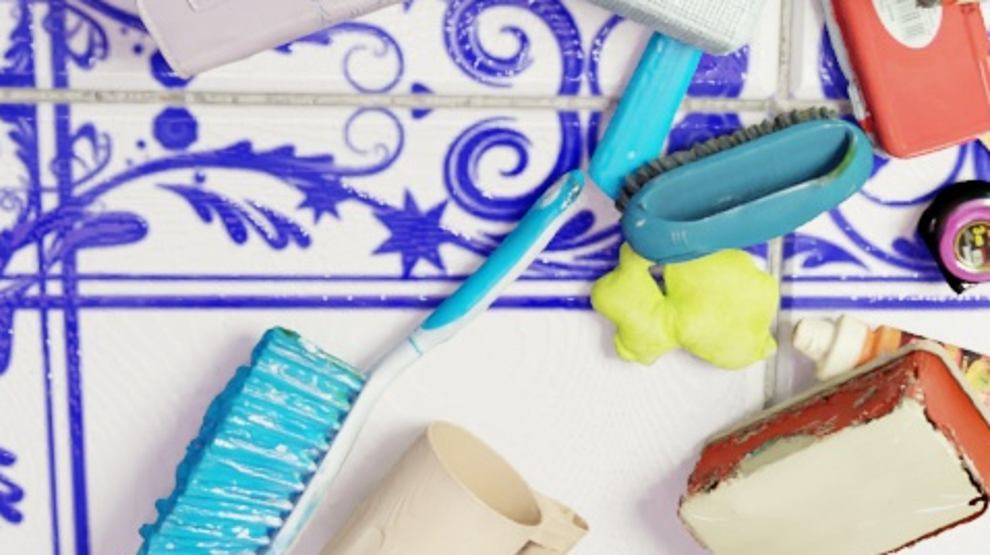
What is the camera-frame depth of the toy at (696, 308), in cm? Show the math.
Opposite edges: (591, 301), (778, 308)
True size parallel to the image plane ≈ 10.5 cm
Size in the image = sqrt((778 - 591)^2 + (308 - 301)^2) = 187 px
Focal length ≈ 1900 px
Depth = focal length * true size / size in the image = 1900 * 10.5 / 187 = 106.7 cm
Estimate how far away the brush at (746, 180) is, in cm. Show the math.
Opposite edges: (620, 232), (874, 151)
True size parallel to the image plane ≈ 14.3 cm
Size in the image = sqrt((874 - 620)^2 + (232 - 151)^2) = 267 px
Depth = focal length * true size / size in the image = 1900 * 14.3 / 267 = 101.8 cm
